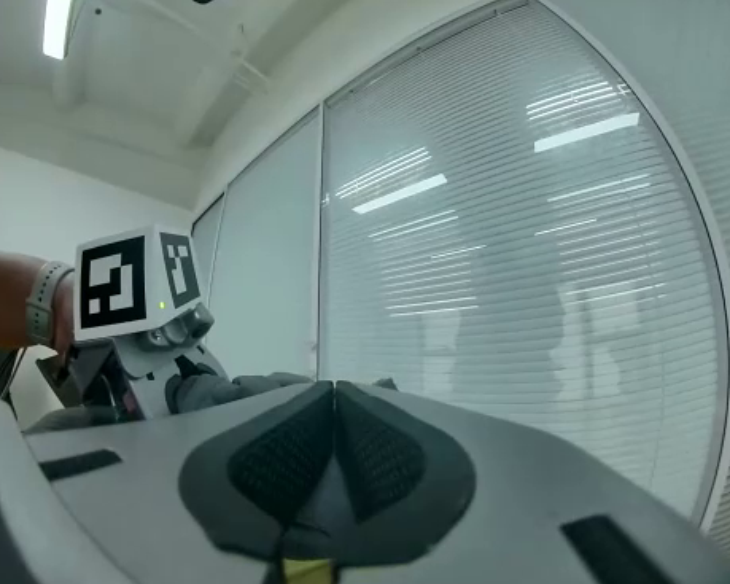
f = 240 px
The spot at (528, 357) vs the spot at (361, 229): is the first one nearer the camera?
Answer: Yep.
For my depth test, please say which of the spot at (196, 196) and the spot at (427, 172) is the farther object. Tell me briefly.
Answer: The spot at (196, 196), by depth.
What distance is the spot at (539, 137) from the camera at? Tell me briefly.
Answer: Maybe 47.0 cm.
Estimate how far from the lens the spot at (201, 193) is. Tell me briefly.
Answer: It's 207.0 cm away.
Say how far the spot at (201, 193) is from the spot at (427, 172). Tell me briefly.
Answer: 249.7 cm
